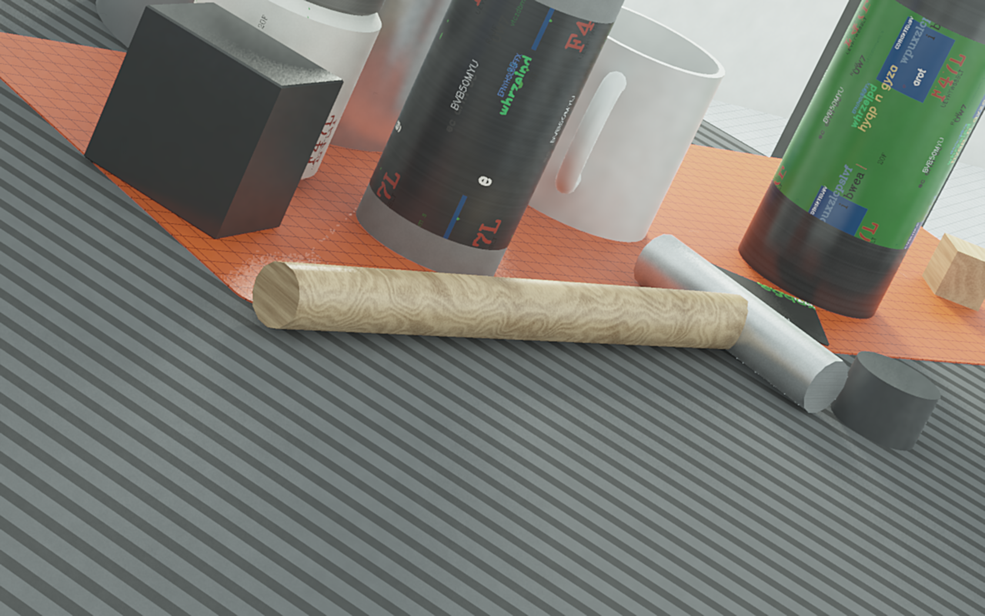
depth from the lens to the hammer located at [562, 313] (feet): 3.8
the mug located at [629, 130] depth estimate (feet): 4.3
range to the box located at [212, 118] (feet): 3.6
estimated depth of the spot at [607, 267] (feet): 4.3
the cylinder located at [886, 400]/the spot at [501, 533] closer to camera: spot at [501, 533]
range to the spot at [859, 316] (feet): 4.6
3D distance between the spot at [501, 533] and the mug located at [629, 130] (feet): 1.3
